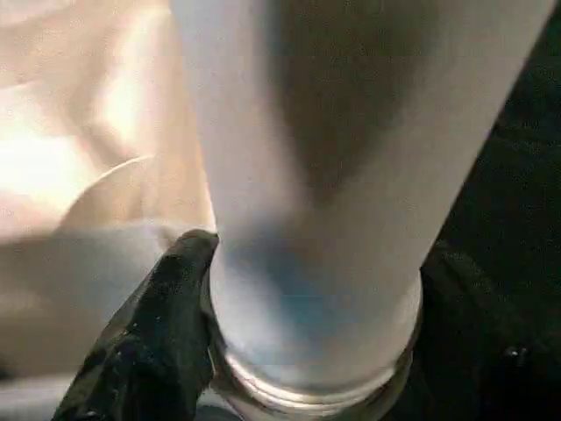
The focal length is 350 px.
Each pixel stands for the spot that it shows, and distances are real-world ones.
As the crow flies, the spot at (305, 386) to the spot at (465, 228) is fifteen centimetres.
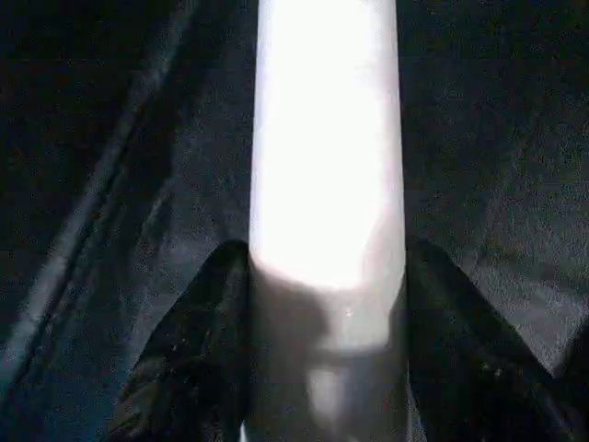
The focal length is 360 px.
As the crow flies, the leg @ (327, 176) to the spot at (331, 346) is four centimetres.
